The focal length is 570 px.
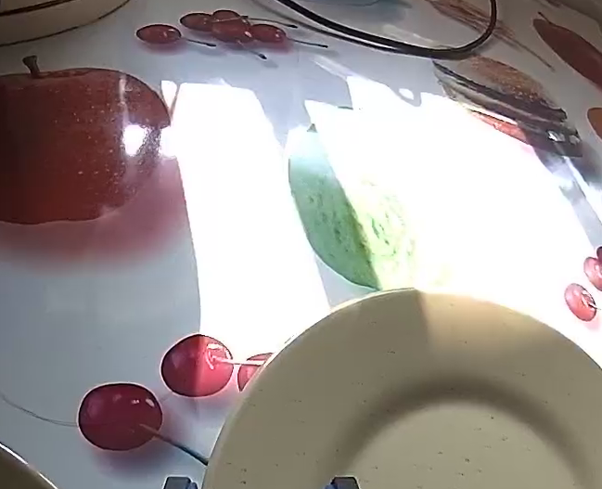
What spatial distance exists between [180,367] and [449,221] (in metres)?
0.115

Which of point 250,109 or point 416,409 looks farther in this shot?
point 250,109

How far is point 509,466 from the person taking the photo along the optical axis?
14.2cm

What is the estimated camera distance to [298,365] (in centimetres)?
13.2

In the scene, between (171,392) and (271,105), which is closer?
(171,392)

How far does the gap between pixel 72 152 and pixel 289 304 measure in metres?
0.088

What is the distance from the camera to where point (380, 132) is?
0.748 ft

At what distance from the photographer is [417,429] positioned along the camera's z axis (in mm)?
141

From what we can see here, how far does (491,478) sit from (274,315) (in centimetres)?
7.6

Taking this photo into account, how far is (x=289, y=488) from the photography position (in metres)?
0.116

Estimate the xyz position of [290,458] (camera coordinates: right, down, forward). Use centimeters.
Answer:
(-0.2, 4.7, 12.0)

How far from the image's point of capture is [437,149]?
233 millimetres

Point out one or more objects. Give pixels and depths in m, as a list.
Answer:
- fruit-printed table (74, 304): 0.144 m

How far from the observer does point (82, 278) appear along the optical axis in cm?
15.0

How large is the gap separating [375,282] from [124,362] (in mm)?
81

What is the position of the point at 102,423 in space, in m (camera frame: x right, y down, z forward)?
(-0.048, 0.042, 0.127)

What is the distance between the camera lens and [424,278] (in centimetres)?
18.6
